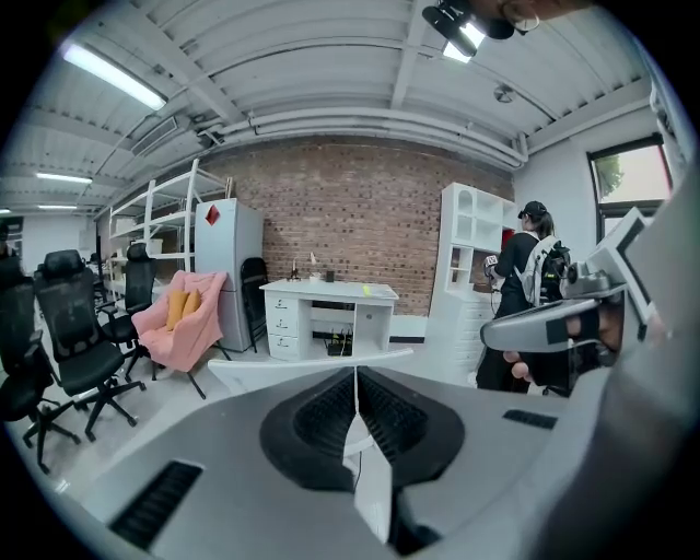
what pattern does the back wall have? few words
exposed brick

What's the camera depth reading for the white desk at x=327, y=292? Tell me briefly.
Its depth is about 1.41 m.

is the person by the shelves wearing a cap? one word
Yes

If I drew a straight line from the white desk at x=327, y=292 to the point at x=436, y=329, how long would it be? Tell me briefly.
Looks like 1.29 m.

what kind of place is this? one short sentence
It's an indoor office or workshop space with a white beamed ceiling.

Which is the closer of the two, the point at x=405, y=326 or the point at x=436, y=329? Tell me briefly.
The closer one is the point at x=436, y=329.

